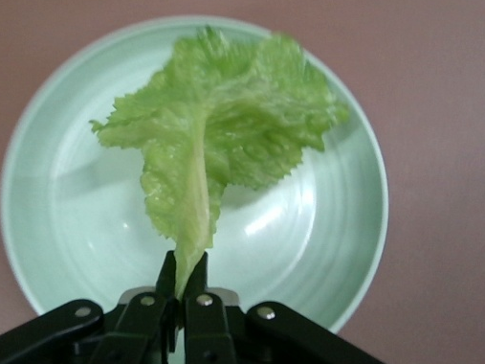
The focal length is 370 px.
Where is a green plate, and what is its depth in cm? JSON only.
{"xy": [299, 242], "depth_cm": 19.7}
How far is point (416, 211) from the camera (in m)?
0.211
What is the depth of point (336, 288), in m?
0.184
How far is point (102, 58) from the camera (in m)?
0.218
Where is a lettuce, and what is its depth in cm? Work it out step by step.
Position in the image: (230, 113)
Edges: (145, 199), (303, 51)
Apparent size = sqrt((303 - 145)**2 + (199 - 51)**2) = 216 px
Real size ~ 9.6 cm
Depth = focal length * real size / apparent size = 370 * 9.6 / 216 = 16.4 cm
